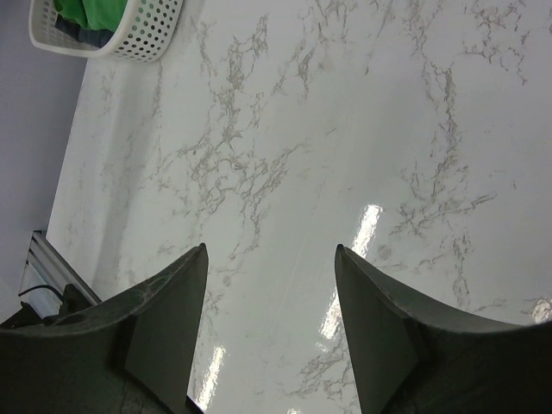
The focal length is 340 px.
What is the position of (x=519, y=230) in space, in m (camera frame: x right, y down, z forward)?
(0.180, 0.017, 0.245)

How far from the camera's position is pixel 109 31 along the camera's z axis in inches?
22.25

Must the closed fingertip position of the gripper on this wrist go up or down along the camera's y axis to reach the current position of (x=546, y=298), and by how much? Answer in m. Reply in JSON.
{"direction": "down", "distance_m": 0.043}

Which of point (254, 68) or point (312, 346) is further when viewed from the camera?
point (254, 68)

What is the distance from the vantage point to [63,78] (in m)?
0.685

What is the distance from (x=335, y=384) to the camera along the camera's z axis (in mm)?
320

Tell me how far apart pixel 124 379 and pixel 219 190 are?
362 mm

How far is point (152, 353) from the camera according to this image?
8.4 cm

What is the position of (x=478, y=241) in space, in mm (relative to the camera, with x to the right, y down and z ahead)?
(158, 26, 260)

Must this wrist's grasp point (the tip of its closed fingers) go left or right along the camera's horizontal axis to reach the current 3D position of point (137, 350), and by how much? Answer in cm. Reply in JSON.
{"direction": "left", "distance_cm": 2.9}

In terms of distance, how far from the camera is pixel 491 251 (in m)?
0.255

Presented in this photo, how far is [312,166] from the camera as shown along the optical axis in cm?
34.9

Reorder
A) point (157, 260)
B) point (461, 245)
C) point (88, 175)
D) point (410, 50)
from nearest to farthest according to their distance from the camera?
1. point (461, 245)
2. point (410, 50)
3. point (157, 260)
4. point (88, 175)

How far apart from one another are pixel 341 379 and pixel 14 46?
2.528 ft

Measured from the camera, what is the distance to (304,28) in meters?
0.366

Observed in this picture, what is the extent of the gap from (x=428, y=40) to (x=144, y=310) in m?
0.317

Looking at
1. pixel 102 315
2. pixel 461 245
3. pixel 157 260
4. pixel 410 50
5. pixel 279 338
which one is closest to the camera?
pixel 102 315

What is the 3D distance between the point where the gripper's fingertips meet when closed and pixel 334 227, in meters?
0.192

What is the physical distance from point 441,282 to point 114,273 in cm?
48.9

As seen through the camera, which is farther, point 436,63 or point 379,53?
point 379,53

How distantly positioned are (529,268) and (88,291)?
634mm

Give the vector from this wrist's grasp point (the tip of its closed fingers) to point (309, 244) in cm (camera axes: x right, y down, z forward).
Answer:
(3.7, 1.7, 19.7)

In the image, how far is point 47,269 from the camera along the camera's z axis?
694 mm

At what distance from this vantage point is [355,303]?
0.378 ft

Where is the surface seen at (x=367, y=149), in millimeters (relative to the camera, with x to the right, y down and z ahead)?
(88, -55, 316)

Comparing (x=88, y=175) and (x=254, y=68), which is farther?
(x=88, y=175)

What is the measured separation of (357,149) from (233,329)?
24.8 cm
